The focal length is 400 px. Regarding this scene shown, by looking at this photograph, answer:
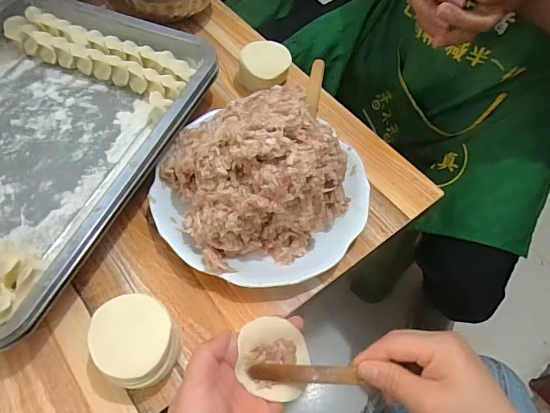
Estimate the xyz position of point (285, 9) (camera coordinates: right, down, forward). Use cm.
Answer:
(2.4, -47.5, 97.3)

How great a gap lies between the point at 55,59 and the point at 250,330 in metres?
0.406

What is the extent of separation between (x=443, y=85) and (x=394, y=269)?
0.538 meters

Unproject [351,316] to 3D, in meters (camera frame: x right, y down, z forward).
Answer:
(0.208, 0.300, 1.101)

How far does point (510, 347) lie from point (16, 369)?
108.6cm

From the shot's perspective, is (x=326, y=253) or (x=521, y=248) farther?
(x=521, y=248)

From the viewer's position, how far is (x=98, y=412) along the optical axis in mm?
319

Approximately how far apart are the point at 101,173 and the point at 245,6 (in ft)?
2.010

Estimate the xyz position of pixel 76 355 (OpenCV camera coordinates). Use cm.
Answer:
(-16.8, 12.6, 34.2)

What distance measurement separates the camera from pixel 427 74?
0.672 meters

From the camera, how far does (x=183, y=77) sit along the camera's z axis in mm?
471

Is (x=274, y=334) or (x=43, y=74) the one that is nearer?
(x=274, y=334)

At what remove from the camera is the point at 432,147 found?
2.279ft

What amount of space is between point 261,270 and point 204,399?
146mm

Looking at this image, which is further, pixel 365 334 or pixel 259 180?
pixel 365 334

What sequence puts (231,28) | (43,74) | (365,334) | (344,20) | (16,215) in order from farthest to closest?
(365,334) > (344,20) > (231,28) > (43,74) > (16,215)

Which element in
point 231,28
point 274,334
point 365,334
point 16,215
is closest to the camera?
point 274,334

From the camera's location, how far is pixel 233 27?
0.593 meters

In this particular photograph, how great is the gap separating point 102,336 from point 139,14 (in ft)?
1.403

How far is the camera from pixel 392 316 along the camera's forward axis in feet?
3.532

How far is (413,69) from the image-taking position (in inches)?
26.71

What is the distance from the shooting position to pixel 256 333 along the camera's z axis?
0.317 meters

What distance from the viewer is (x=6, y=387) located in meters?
0.327
